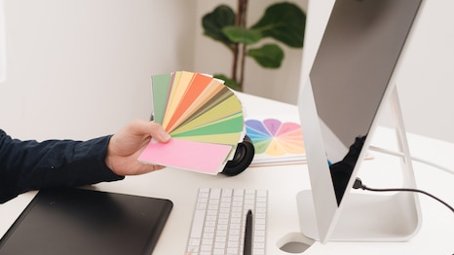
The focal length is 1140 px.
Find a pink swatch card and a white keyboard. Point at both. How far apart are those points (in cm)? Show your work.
Pink swatch card: pixel (187, 155), depth: about 188.8 cm
White keyboard: pixel (226, 234), depth: about 190.9 cm
Gap across the image: about 14.7 cm
Depth gap = 190.9 - 188.8 = 2.1 cm
Total distance = sqrt(gap across the image^2 + depth gap^2) = sqrt(14.7^2 + 2.1^2) = 14.8 cm
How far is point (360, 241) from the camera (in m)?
1.899
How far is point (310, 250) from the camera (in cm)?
188.0
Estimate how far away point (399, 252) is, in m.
1.868
